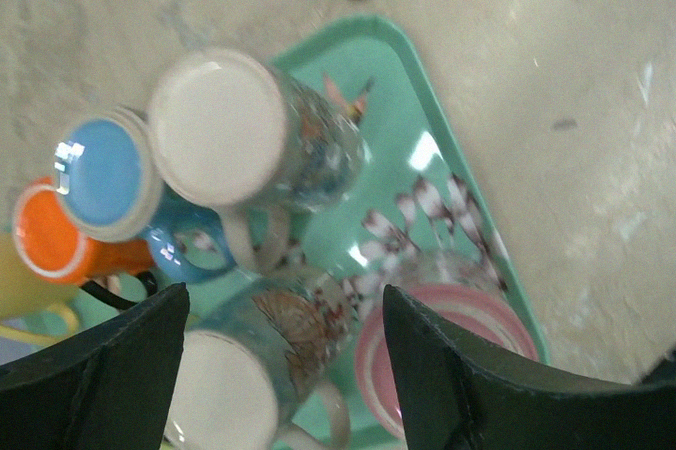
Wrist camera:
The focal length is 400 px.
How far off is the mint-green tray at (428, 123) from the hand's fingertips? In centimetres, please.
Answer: 19.8 cm
